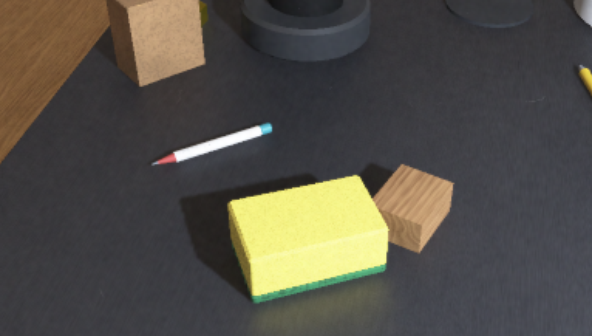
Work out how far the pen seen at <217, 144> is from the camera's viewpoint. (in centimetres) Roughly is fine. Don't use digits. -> sixty-eight centimetres
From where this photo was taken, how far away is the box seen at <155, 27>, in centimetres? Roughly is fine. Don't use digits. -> seventy-four centimetres
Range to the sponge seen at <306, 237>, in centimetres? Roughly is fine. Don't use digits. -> fifty-five centimetres
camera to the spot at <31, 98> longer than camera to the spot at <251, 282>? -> yes
